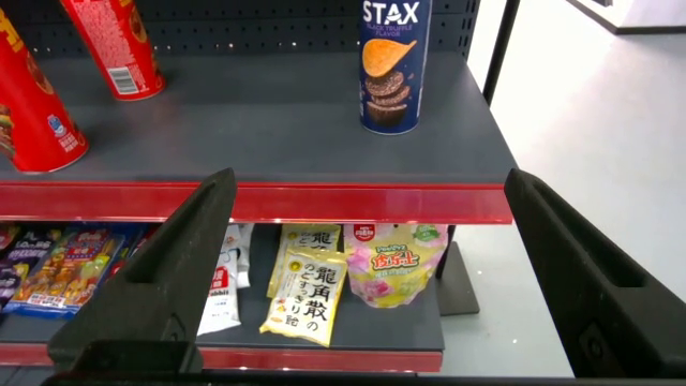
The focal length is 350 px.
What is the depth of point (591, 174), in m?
1.737
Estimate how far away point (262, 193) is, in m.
0.334
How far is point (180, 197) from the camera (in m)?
0.334
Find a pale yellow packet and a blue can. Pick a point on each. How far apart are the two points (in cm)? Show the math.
Pale yellow packet: pixel (301, 315), depth ~ 67.2 cm
Blue can: pixel (397, 20), depth ~ 30.2 cm
Difference across the image ~ 40.3 cm
Depth difference = 67.2 - 30.2 = 37.0 cm
Straight-line distance = sqrt(difference across the image**2 + depth difference**2) = sqrt(40.3**2 + 37.0**2) = 54.7 cm
